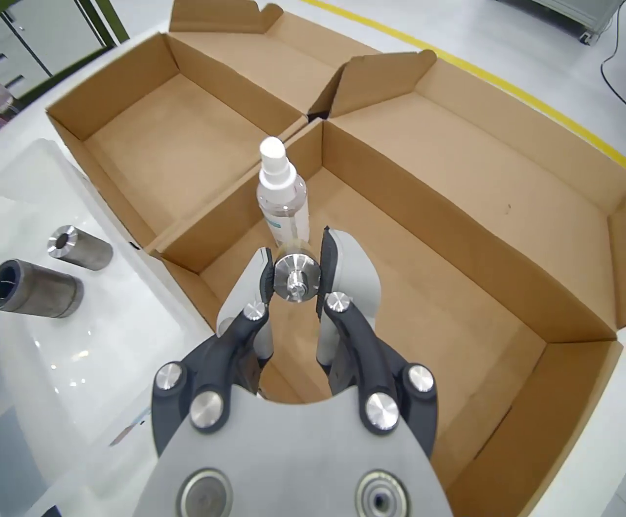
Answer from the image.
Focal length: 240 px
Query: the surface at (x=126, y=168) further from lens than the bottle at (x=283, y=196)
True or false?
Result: true
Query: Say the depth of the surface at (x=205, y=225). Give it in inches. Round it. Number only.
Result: 9
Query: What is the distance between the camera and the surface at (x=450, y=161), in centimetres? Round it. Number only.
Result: 24
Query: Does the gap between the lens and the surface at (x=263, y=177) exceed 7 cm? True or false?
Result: true
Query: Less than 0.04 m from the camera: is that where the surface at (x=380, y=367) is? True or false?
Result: false
